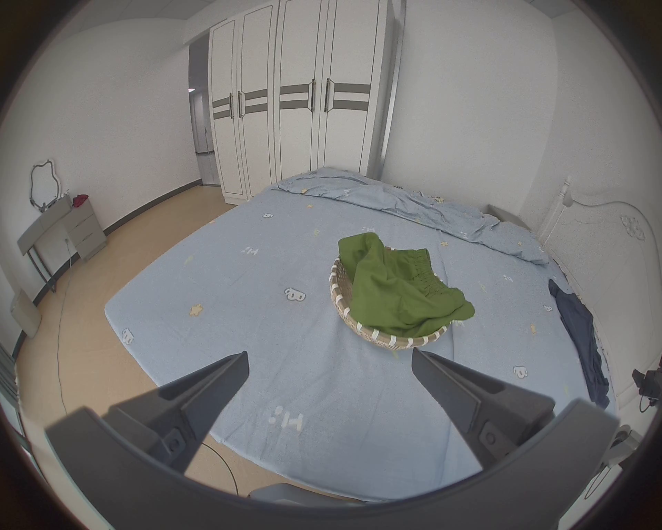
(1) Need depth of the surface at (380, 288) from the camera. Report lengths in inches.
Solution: 10.7 inches
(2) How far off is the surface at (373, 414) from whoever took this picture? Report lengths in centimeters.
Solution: 23.3 centimeters
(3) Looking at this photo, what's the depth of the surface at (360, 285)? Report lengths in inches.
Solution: 10.7 inches
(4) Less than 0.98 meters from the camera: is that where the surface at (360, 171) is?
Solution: No
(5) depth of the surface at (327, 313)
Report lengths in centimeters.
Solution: 38.0 centimeters
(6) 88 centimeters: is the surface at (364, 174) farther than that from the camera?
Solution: Yes
